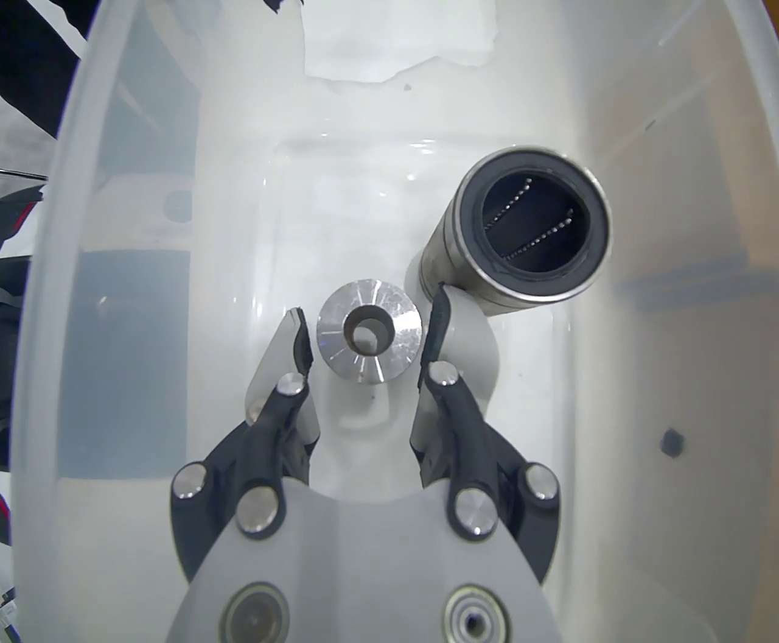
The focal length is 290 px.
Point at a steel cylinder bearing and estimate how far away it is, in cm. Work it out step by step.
Pixel: (450, 248)
Opposite edges: (449, 203), (592, 283)
Size in pixels = sqrt((592 - 449)**2 + (283 - 203)**2) = 164 px
Physical size ~ 5.0 cm
Depth = focal length * physical size / size in pixels = 290 * 5.0 / 164 = 8.8 cm
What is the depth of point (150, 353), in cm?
15.4
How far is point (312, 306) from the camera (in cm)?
15.6
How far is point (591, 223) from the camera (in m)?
0.086
